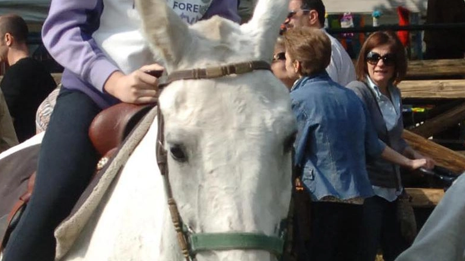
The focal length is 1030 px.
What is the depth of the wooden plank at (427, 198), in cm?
837.5
